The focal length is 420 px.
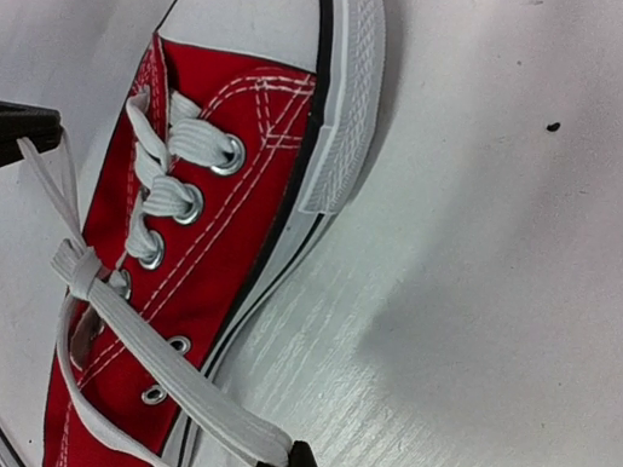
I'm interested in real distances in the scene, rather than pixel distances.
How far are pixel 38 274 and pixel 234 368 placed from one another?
14.2 centimetres

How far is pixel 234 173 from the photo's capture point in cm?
9.8

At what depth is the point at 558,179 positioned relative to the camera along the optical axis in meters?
0.11

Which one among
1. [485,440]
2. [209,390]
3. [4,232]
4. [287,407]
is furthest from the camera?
[4,232]

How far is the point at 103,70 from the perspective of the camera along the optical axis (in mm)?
184

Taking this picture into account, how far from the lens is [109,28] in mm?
184

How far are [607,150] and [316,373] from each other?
119 mm

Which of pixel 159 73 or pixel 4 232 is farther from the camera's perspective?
pixel 4 232

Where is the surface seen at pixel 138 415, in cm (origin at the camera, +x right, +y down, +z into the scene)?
(-5.2, 5.5, 11.0)

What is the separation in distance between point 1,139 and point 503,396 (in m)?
0.20

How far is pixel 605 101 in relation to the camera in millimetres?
102

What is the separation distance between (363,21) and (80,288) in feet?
0.35

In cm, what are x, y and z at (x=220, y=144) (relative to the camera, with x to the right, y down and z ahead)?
(-2.1, -2.1, 9.5)

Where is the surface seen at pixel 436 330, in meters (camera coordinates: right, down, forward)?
(0.039, 0.030, 0.122)

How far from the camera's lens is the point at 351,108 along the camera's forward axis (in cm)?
10.7

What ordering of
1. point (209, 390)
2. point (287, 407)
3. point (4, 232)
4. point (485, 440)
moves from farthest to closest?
point (4, 232) > point (287, 407) > point (485, 440) > point (209, 390)

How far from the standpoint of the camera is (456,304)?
4.73 inches

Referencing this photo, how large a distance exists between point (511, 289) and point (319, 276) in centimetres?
6.1

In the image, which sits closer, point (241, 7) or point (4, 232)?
point (241, 7)

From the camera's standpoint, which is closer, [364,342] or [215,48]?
[215,48]

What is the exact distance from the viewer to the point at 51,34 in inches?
8.19

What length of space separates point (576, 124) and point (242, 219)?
0.10 m

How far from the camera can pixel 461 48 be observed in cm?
11.9
